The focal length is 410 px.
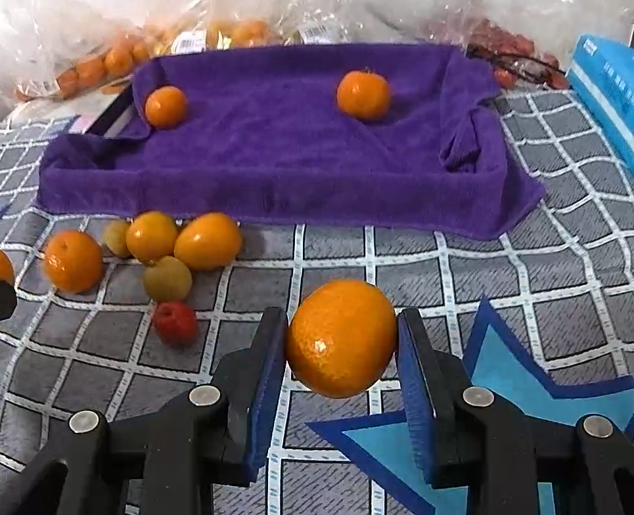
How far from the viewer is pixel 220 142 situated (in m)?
0.315

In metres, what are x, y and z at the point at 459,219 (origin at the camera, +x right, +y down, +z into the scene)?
(0.084, -0.021, 0.228)

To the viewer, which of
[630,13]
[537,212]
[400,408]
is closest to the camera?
[400,408]

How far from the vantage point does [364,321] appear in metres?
0.106

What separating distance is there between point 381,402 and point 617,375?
0.122m

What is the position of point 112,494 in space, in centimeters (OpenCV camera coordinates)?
(-3.9, 4.5, 6.0)

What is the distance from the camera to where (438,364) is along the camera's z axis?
88 mm

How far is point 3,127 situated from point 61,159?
0.260m

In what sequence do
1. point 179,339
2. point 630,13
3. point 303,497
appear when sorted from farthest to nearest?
1. point 630,13
2. point 179,339
3. point 303,497

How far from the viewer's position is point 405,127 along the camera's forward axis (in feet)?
1.001

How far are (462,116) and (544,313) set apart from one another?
15.9 centimetres

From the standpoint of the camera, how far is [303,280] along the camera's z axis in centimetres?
22.9

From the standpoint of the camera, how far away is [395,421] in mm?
168

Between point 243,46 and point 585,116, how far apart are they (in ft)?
1.107

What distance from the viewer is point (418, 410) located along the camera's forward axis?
81 millimetres

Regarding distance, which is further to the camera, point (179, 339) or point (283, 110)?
point (283, 110)

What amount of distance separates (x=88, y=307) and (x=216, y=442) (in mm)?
198

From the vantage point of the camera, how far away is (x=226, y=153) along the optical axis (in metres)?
0.304

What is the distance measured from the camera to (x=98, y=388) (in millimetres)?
185

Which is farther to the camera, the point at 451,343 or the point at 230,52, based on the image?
the point at 230,52

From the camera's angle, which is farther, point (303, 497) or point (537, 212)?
point (537, 212)

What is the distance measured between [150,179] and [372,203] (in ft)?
0.471

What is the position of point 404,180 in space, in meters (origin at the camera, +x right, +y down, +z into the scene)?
(0.049, -0.043, 0.222)
